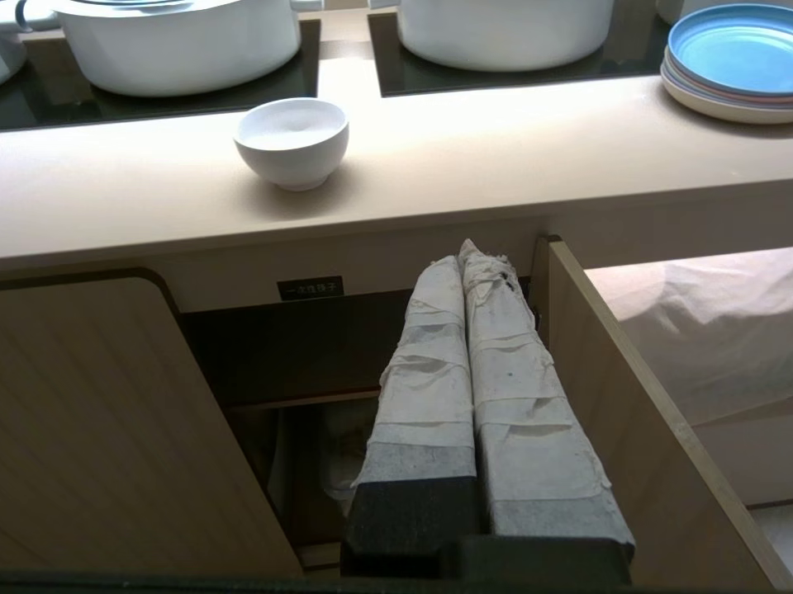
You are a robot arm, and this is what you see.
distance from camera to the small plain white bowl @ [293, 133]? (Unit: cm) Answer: Roughly 57.4 cm.
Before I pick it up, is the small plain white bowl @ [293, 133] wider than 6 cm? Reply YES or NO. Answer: YES
